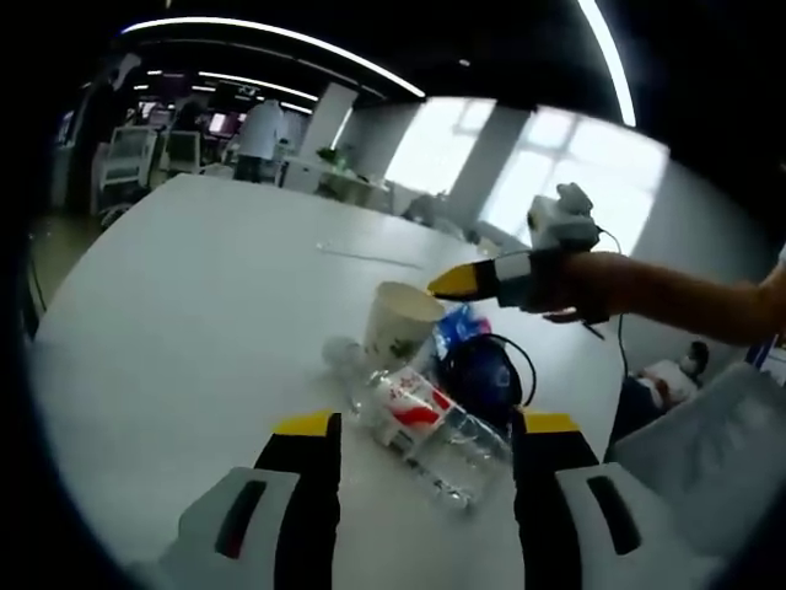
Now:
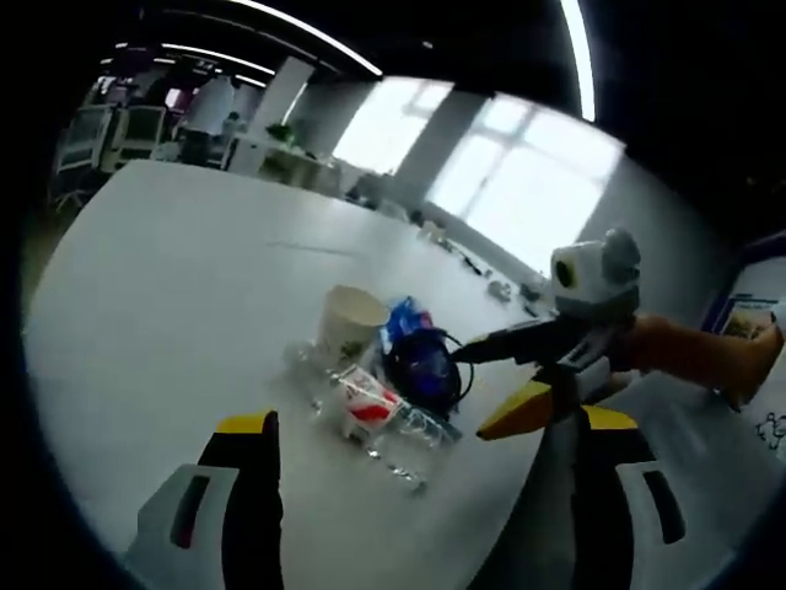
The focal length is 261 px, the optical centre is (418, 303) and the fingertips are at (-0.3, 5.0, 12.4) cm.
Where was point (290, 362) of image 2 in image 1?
[331, 360]
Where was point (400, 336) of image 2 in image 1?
[457, 341]
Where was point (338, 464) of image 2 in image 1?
[373, 474]
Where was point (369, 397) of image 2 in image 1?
[417, 399]
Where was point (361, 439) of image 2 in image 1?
[403, 448]
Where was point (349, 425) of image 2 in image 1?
[390, 432]
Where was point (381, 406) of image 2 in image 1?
[430, 409]
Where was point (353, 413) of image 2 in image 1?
[396, 417]
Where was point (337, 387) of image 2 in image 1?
[378, 389]
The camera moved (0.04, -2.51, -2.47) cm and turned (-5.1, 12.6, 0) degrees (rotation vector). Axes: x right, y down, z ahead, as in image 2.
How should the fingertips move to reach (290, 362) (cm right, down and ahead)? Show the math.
In image 1: (331, 360)
Lens distortion: too large to triangulate
Depth by eye: about 21.3 cm
Right of the camera: about -11.7 cm
Down from the camera: about 5.4 cm
From the fingertips = (right, down, depth) - fingertips = (-11.7, 5.4, 21.3) - (-0.3, 5.0, 12.4) = (-11.4, 0.4, 8.9) cm
Between the fingers? no
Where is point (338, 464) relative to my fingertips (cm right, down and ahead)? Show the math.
In image 1: (373, 474)
Lens distortion: too large to triangulate
Depth by eye: about 17.9 cm
Right of the camera: about -6.7 cm
Down from the camera: about 13.3 cm
From the fingertips = (right, down, depth) - fingertips = (-6.7, 13.3, 17.9) - (-0.3, 5.0, 12.4) = (-6.4, 8.3, 5.5) cm
Between the fingers? no
